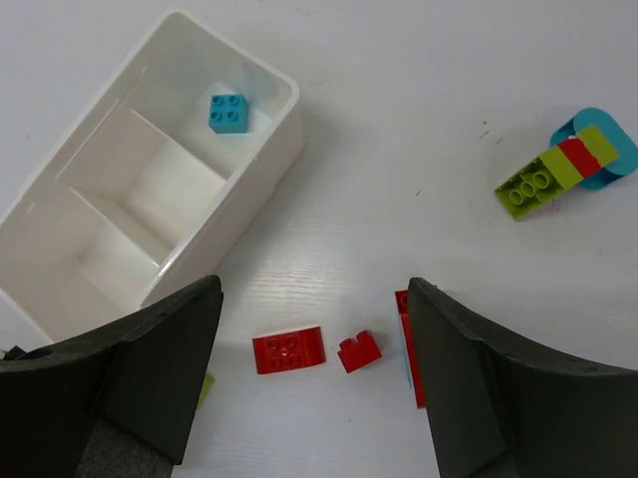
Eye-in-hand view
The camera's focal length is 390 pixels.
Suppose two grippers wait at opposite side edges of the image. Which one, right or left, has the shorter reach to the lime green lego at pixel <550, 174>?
Right.

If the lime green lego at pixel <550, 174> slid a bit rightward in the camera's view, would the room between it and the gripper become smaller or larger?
Larger.

